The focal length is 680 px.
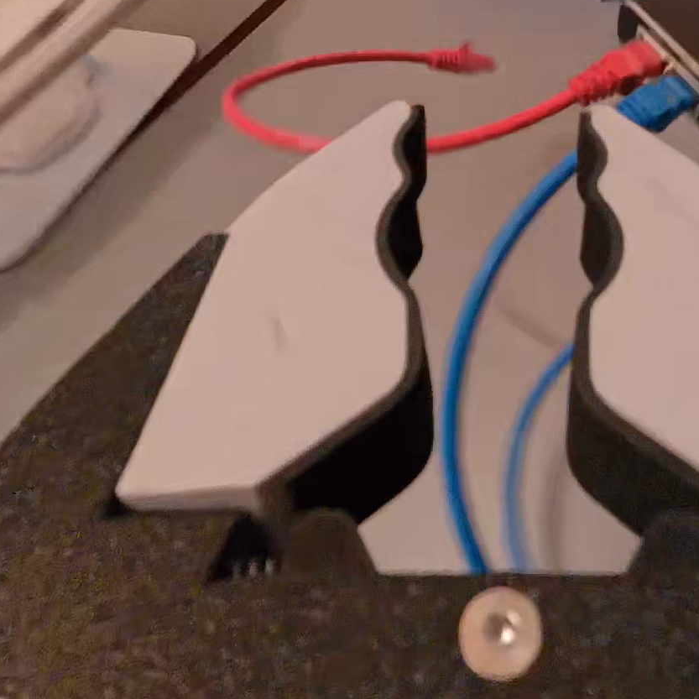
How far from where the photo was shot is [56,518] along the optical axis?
73mm

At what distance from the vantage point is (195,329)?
0.086 m

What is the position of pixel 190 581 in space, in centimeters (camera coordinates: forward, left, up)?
(6.7, 1.1, -1.7)

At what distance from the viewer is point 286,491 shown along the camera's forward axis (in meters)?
0.071

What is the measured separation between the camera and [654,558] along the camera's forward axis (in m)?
0.059

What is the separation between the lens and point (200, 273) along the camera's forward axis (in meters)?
0.093

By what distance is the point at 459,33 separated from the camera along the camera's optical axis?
434 mm

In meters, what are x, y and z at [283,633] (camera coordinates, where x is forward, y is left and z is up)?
(0.058, 0.004, -0.019)

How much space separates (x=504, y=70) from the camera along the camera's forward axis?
0.401 metres

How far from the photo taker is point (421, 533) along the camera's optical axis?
0.315 meters

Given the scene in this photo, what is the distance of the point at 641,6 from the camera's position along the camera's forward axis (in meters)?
0.177
